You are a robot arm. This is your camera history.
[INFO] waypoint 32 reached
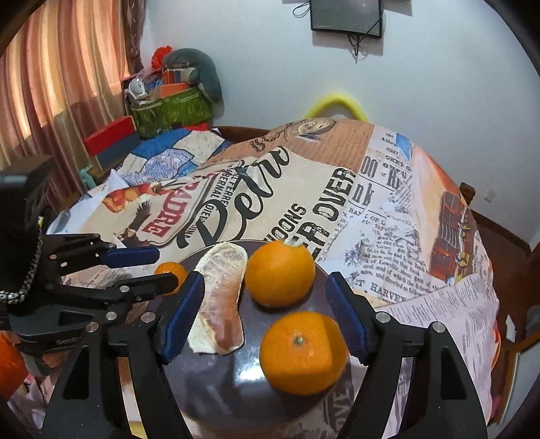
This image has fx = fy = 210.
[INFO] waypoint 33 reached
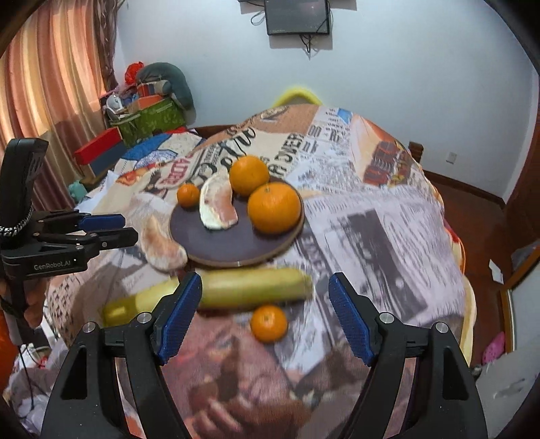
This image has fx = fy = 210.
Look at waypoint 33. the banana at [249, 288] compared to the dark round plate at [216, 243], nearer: banana
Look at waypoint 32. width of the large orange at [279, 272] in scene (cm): 6
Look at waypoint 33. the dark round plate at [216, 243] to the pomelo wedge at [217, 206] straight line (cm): 6
